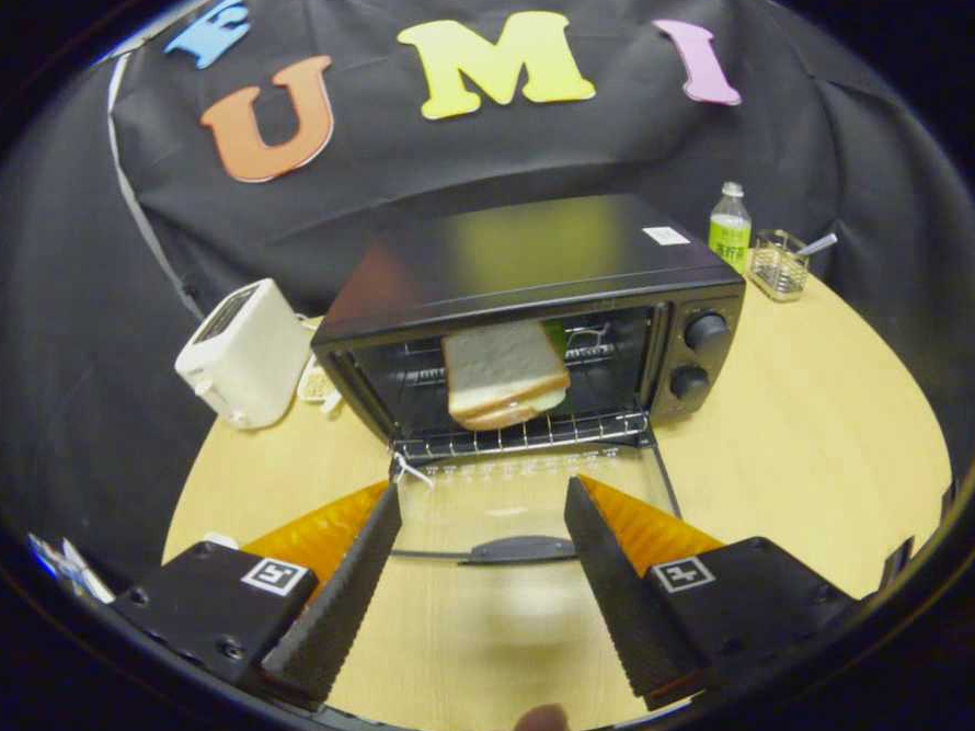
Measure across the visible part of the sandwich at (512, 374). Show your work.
Real span ~ 10.4 cm
Endpoints: (447, 384), (566, 367)
Span in the image = sqrt((566 - 447)**2 + (384 - 367)**2) = 120 px
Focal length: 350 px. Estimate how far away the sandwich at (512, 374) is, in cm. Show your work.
Distance from the camera = focal length * real span / span in the image = 350 * 10.4 / 120 = 30.3 cm
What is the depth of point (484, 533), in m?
0.286
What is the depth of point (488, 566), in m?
0.259
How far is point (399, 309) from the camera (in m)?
0.250
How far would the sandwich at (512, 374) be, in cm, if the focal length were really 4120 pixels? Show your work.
Distance from the camera = focal length * real span / span in the image = 4120 * 10.4 / 120 = 357.1 cm
